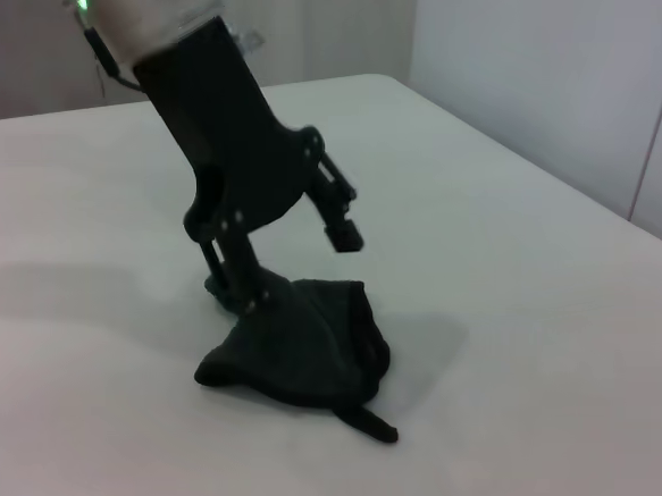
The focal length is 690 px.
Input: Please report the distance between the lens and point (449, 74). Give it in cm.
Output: Estimated at 80.5 cm.
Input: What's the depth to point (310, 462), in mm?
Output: Depth: 354 mm.
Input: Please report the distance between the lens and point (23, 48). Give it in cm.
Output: 185.5 cm or so.
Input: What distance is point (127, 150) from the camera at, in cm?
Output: 66.8 cm or so.
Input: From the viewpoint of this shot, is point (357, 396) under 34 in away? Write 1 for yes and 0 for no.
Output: 1
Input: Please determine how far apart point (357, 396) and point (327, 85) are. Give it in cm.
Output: I get 53.7 cm.
